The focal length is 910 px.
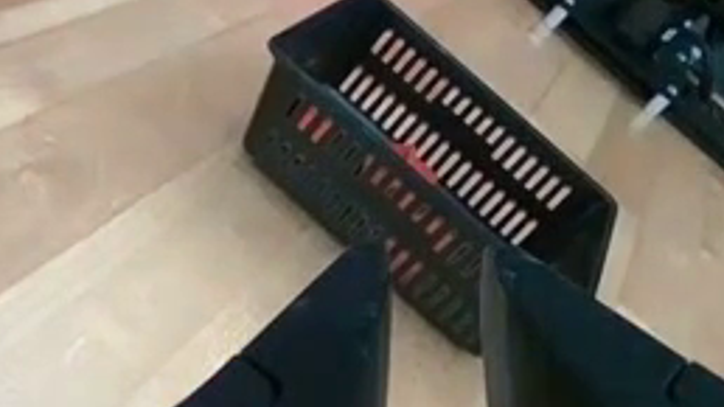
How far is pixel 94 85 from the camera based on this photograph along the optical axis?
0.350 meters

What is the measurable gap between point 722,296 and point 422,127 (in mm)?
257

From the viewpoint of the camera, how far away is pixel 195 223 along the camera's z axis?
0.333 metres

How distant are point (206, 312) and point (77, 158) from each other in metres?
0.072

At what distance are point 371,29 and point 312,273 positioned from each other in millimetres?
133

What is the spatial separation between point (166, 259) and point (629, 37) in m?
0.541

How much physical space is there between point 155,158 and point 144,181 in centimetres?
1.4

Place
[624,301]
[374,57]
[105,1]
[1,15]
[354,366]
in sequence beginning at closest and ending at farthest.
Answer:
[354,366]
[1,15]
[105,1]
[374,57]
[624,301]

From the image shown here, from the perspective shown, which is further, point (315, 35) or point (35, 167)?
point (315, 35)

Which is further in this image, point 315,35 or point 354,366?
point 315,35

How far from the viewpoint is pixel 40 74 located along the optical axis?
13.22 inches

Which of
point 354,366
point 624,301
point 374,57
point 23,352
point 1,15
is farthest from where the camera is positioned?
point 624,301

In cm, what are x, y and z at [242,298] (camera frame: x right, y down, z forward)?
(-4.2, 3.3, 32.3)

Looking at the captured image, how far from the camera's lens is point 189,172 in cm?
35.1

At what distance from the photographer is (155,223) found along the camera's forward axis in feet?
1.052

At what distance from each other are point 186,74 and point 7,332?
165 mm

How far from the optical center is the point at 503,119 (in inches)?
16.84

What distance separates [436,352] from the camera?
368 millimetres

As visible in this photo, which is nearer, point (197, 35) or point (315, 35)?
point (315, 35)

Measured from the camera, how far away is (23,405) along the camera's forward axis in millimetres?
246

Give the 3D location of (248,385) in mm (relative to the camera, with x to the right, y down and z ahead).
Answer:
(-9, 14, 70)

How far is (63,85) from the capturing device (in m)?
0.340

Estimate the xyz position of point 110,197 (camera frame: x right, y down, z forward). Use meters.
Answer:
(-0.088, -0.002, 0.317)
